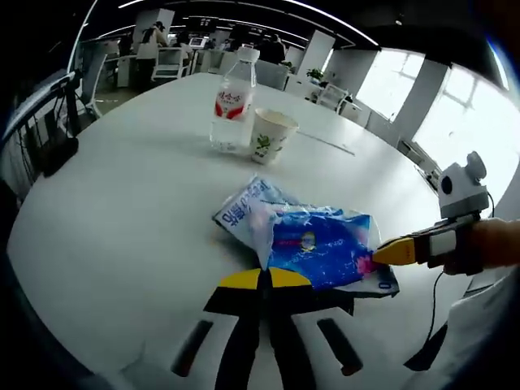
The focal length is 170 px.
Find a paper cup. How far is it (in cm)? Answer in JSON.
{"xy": [273, 127], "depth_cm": 23.6}
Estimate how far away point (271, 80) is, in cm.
92.4
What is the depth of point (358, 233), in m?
0.160
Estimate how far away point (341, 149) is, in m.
0.480
